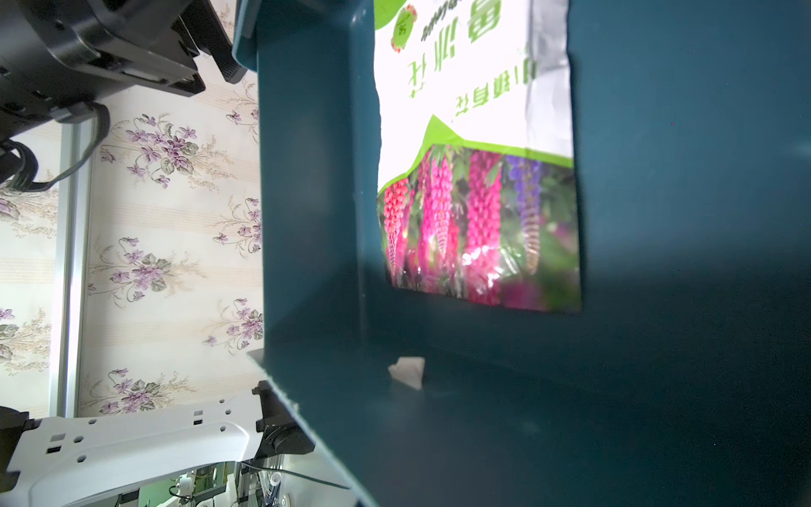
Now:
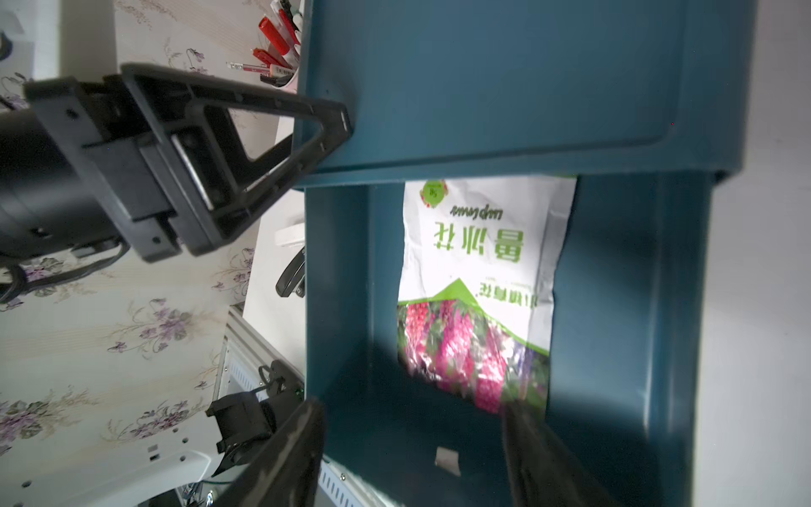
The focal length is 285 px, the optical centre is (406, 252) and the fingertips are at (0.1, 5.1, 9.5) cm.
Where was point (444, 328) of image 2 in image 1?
[424, 199]
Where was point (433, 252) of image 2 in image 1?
[407, 105]
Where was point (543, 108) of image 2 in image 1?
out of view
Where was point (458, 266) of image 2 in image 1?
[431, 99]
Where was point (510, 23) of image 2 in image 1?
out of view
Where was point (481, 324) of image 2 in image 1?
[461, 161]
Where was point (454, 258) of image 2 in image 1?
[428, 91]
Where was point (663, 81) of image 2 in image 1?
out of view
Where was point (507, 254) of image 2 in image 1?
[483, 27]
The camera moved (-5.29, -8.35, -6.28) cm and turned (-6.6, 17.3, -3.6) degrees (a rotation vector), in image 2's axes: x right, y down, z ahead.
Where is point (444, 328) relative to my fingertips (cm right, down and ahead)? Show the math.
Match in image 1: (424, 199)
Lens distortion: small
Without the rotation = (424, 199) rotated by (6.6, -17.3, 3.6) degrees = (340, 161)
Parallax in y = 161 − 328 = -167 px
Pixels from centre = 161 − 252 = -91 px
Depth = (focal length × move down − pixels from centre × move ahead) / parallax = (285 × (-8.35) − (-91) × (-6.28)) / (-167) = (-2379.75 − 571.48) / (-167) = -2951.23 / (-167) = 17.7 cm
Right of the camera ≈ 2.4 cm
Down from the camera ≈ 4.4 cm
Offset = (right, down, depth) − fingertips = (2.4, 4.4, 17.7) − (0.1, 5.1, 9.5) = (2.3, -0.7, 8.2) cm
If I closed now, would that point be between the fingertips? no
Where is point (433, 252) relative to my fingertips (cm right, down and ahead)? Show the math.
Match in image 1: (407, 105)
Lens distortion: small
Without the rotation = (407, 105) rotated by (6.6, -17.3, 3.6) degrees = (327, 50)
Parallax in y = 50 − 252 = -202 px
Pixels from centre = 50 − 252 = -202 px
Depth = (focal length × move down − pixels from centre × move ahead) / parallax = (285 × (-8.35) − (-202) × (-6.28)) / (-202) = (-2379.75 − 1268.56) / (-202) = -3648.31 / (-202) = 18.1 cm
Right of the camera = (x − centre x) × depth / focal length = (433 − 406) × 18.1 / 285 = 1.7 cm
Down from the camera = (y − centre y) × depth / focal length = (252 − 252) × 18.1 / 285 = 0.0 cm
Offset = (right, down, depth) − fingertips = (1.7, 0.0, 18.1) − (0.1, 5.1, 9.5) = (1.6, -5.1, 8.6) cm
If I closed now, would that point be between the fingertips? no
